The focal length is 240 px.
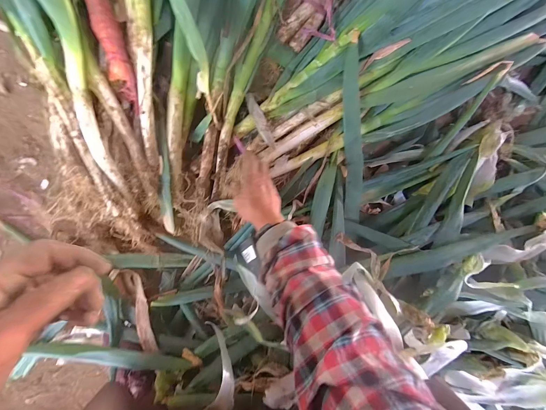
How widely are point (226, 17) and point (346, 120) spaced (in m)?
0.304

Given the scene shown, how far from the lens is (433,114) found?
1.626 feet

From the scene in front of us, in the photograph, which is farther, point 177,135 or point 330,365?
point 177,135

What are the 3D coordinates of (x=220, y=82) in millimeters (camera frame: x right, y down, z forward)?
(-106, -245, 488)

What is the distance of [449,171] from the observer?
1.761 feet

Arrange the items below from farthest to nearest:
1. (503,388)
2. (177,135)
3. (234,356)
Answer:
(503,388)
(177,135)
(234,356)

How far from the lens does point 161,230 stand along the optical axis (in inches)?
21.04

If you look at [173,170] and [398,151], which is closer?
[173,170]

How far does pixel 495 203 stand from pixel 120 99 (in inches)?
32.55

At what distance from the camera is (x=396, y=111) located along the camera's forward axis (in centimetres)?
50.9

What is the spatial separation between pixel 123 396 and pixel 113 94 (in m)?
0.535

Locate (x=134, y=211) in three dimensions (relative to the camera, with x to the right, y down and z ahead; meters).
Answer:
(-0.282, 0.013, 0.492)

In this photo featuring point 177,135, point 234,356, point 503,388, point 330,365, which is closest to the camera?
point 330,365

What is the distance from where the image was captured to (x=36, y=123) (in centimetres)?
51.0

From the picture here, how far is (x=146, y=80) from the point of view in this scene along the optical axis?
430mm

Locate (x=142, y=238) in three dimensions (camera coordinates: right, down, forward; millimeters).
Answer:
(-278, 71, 515)

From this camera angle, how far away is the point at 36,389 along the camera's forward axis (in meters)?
0.508

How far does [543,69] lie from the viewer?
0.632 metres

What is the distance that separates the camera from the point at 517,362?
498mm

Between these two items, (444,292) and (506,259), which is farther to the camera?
(506,259)

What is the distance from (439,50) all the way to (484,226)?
1.240 ft

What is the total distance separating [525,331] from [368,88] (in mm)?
613

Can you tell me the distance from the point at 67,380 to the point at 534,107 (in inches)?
50.72
